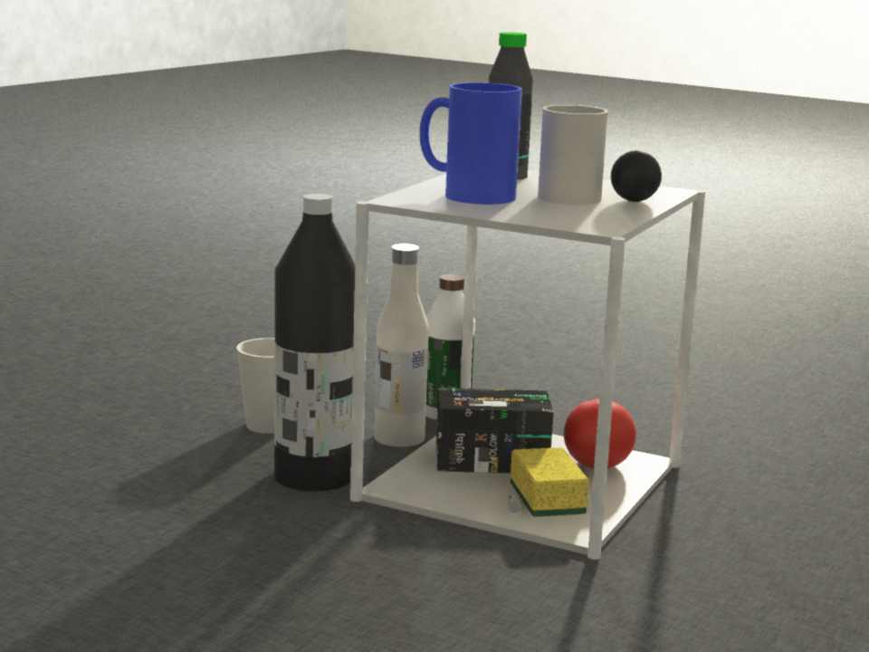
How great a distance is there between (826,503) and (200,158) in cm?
217.0

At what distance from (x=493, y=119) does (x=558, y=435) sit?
0.46 m

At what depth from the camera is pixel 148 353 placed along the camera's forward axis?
6.265ft

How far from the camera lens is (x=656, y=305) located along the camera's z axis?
2238mm

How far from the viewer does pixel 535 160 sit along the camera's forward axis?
137.38 inches

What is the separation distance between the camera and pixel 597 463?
1325 mm

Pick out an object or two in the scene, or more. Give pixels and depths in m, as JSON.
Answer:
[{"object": "box", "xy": [490, 427], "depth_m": 1.515}, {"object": "ball", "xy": [635, 176], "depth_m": 1.399}]

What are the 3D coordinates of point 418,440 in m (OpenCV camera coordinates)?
(-0.019, 0.134, 1.624)

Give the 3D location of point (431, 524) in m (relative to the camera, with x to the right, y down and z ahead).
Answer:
(-0.003, 0.202, 1.415)

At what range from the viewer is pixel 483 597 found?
1270 mm

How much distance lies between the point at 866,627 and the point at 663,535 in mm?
234

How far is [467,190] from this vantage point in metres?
1.39

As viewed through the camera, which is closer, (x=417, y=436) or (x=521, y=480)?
(x=521, y=480)

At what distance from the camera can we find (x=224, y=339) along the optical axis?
198.5 centimetres

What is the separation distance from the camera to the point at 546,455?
1.48 m

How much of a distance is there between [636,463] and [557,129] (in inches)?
16.17

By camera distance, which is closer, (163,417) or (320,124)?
(163,417)

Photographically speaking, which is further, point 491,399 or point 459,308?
point 459,308
